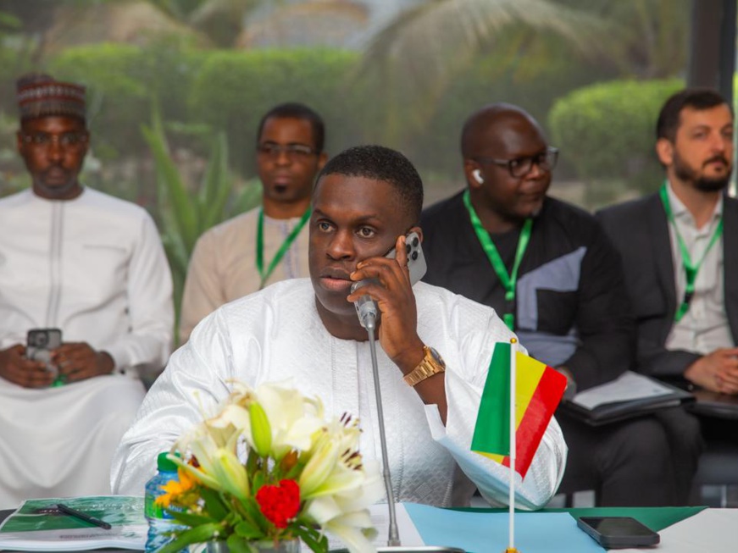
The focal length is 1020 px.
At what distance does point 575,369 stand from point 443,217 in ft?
3.03

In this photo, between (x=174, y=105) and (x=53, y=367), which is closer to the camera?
(x=53, y=367)

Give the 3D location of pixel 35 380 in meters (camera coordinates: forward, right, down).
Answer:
(4.39, -1.44, 0.45)

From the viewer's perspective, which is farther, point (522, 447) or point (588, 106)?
point (588, 106)

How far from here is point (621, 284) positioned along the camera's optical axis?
15.1 feet

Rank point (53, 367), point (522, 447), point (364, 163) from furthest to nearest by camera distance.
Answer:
point (53, 367)
point (364, 163)
point (522, 447)

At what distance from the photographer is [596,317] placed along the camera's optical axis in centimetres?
454

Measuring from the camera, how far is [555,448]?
2.61 metres

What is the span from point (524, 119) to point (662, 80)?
1757mm

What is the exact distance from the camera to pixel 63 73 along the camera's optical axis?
18.7 ft

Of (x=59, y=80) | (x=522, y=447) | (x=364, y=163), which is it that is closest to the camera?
(x=522, y=447)

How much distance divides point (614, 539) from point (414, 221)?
110 cm

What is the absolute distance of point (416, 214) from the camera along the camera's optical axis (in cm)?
290

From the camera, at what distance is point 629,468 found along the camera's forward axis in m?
4.07

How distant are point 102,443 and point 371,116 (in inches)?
101

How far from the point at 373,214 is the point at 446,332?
16.5 inches

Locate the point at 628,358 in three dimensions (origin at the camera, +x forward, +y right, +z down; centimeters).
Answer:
(448, 114, 36)

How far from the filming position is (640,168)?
6080mm

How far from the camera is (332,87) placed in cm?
592

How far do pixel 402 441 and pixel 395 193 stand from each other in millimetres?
672

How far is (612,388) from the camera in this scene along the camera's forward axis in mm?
4312

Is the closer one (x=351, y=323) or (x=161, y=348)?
(x=351, y=323)

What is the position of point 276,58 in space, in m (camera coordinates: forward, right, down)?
(5.87, -0.53, -1.26)
